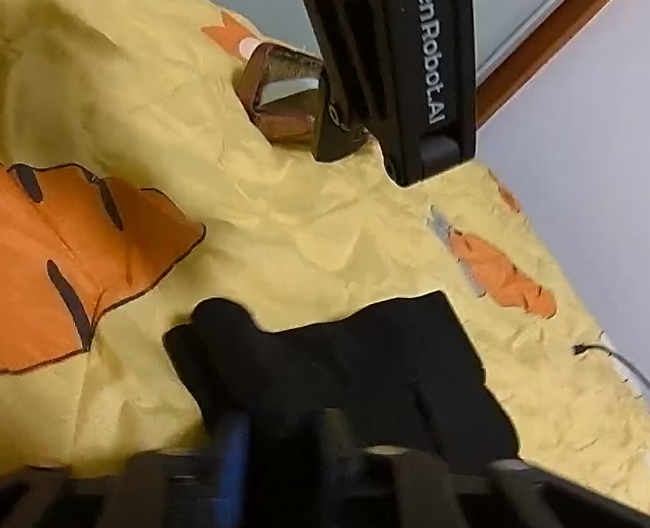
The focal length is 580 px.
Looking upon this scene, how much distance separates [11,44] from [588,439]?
1.583ft

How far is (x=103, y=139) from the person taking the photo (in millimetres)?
229

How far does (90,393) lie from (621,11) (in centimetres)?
135.0

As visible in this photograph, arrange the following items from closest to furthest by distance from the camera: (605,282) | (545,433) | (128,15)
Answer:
(128,15) → (545,433) → (605,282)

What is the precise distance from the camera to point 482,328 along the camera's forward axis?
1.338 feet

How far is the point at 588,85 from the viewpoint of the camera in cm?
115.0

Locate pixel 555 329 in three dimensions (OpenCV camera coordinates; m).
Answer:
(0.239, 0.065, 0.570)

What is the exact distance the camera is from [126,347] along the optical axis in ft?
0.552

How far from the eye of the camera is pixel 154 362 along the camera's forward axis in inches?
6.79

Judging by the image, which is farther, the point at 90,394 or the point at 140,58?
the point at 140,58

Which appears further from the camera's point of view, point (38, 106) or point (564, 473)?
point (564, 473)

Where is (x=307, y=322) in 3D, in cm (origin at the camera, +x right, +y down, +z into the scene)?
(-0.7, 2.5, 25.0)

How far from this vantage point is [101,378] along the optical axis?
0.504 feet

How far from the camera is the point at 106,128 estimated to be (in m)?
0.236

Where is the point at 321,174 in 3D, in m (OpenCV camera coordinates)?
(-0.002, -0.057, 0.371)

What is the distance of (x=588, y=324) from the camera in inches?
28.30

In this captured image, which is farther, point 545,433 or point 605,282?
point 605,282

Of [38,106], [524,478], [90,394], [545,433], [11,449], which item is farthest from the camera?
[545,433]

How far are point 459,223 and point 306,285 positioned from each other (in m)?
0.309

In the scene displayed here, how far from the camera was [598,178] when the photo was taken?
1124mm

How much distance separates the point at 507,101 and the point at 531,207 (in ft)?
0.826

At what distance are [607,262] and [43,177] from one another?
3.712 ft

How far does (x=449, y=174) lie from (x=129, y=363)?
537 mm
